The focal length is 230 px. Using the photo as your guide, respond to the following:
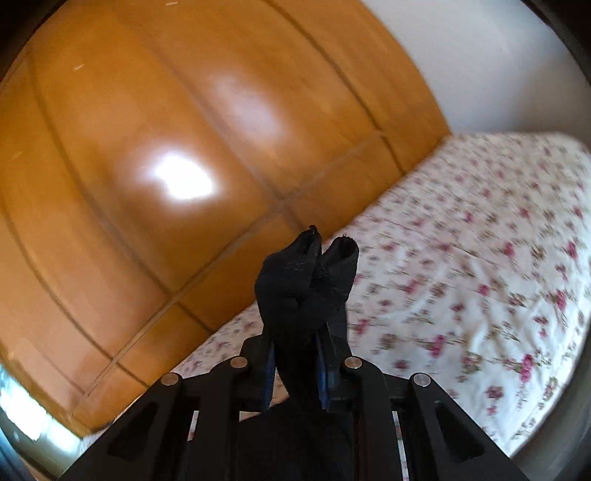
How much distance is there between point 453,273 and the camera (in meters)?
0.284

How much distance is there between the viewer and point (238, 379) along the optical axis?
69 mm

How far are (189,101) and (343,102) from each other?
42.5cm

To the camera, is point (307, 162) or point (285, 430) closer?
point (285, 430)

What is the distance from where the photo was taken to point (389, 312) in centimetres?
31.9

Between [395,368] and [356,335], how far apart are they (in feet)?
0.303

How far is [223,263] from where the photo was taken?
0.589 meters

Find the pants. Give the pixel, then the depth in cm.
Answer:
(307,281), 10.2 cm

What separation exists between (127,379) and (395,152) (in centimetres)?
126.0

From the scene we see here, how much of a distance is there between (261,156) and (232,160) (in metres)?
0.073

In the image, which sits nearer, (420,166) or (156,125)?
(156,125)

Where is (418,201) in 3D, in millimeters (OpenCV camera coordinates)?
(310, -138, 491)

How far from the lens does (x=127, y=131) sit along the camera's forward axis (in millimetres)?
405

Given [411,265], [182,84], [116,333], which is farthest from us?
[116,333]

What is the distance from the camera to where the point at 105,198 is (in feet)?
1.441

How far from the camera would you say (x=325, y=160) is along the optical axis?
1.909ft

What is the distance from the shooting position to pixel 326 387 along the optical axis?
0.068 m

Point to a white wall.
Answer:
(499,56)

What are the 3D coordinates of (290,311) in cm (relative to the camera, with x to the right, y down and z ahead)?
(-0.1, 2.4, 9.9)
